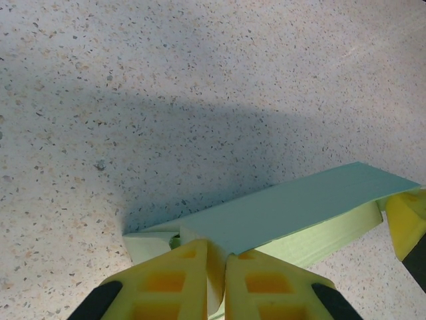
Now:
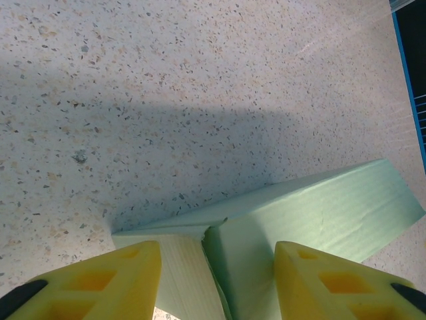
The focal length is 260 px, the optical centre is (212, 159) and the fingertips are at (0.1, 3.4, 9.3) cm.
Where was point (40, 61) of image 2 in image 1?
[75, 90]
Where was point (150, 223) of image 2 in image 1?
[153, 223]
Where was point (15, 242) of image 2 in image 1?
[48, 229]
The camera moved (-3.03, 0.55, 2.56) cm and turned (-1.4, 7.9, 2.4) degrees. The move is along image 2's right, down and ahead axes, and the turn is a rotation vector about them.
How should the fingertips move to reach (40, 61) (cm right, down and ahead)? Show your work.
In image 1: (75, 90)
Lens distortion: small
Without the rotation = (75, 90) rotated by (1.4, -7.9, -2.4) degrees = (21, 84)
Disparity in y = 84 - 61 = 23 px
Pixels from centre = 84 - 159 = -75 px
Depth = (focal length * move down - pixels from centre * move ahead) / disparity = (260 * 0.55 - (-75) * 2.56) / 23 = (143 - (-192)) / 23 = 335 / 23 = 14.6 cm
Right of the camera: about -9.8 cm
Down from the camera: about -5.6 cm
Offset = (right, down, depth) - fingertips = (-9.8, -5.6, 14.6) - (0.1, 3.4, 9.3) = (-9.9, -9.0, 5.3) cm
If I closed now, would that point be between the fingertips? no
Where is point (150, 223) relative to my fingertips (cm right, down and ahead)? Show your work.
In image 1: (153, 223)
Lens distortion: small
Without the rotation = (153, 223) rotated by (1.4, -7.9, -2.4) degrees = (117, 222)
Disparity in x = 117 - 150 = -33 px
Pixels from centre = 117 - 212 = -95 px
Depth = (focal length * move right - pixels from centre * move ahead) / disparity = (260 * (-3.03) - (-95) * 2.56) / (-33) = (-787.8 - (-243.2)) / (-33) = -544.6 / (-33) = 16.5 cm
Right of the camera = (x - centre x) * depth / focal length = (150 - 212) * 16.5 / 260 = -3.9 cm
Down from the camera = (y - centre y) * depth / focal length = (223 - 159) * 16.5 / 260 = 4.1 cm
Offset = (right, down, depth) - fingertips = (-3.9, 4.1, 16.5) - (0.1, 3.4, 9.3) = (-4.0, 0.7, 7.2) cm
If I closed now, would that point be between the fingertips? no
